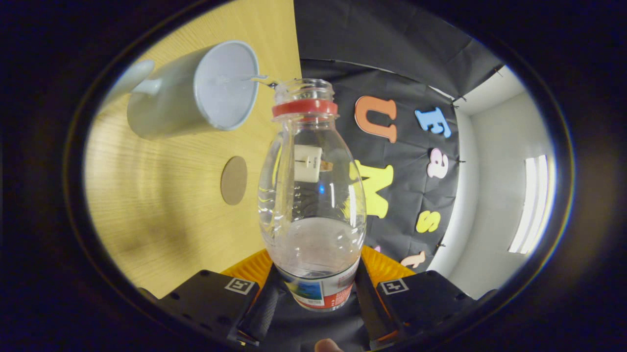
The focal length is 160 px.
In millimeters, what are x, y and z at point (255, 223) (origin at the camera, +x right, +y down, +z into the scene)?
(-166, 127, 391)

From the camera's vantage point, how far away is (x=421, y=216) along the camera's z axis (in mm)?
986

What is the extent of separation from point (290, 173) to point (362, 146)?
0.862 m

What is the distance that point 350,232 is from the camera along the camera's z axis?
81mm

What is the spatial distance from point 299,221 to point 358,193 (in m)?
0.035

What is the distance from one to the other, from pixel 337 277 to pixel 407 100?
4.235 ft

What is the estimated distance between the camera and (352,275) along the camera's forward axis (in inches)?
3.61

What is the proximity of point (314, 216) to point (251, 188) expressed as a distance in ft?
1.086

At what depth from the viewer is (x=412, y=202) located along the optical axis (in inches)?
37.79

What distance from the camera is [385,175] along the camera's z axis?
904 mm

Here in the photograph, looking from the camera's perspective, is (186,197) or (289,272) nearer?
(289,272)

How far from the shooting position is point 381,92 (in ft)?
2.825

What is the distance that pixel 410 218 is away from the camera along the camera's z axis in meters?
0.966

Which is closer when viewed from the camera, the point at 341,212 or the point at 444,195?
the point at 341,212

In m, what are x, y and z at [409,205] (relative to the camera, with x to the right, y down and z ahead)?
(0.620, 0.180, 0.956)

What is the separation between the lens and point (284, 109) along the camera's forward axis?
74 mm

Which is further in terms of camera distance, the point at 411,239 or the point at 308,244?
the point at 411,239

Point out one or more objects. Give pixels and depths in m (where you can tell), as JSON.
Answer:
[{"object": "clear plastic bottle", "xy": [312, 195]}, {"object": "round brown coaster", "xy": [233, 180], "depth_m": 0.287}, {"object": "wooden table", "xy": [161, 205]}, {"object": "bright light strip", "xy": [531, 201]}, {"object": "white mug", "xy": [196, 90]}]
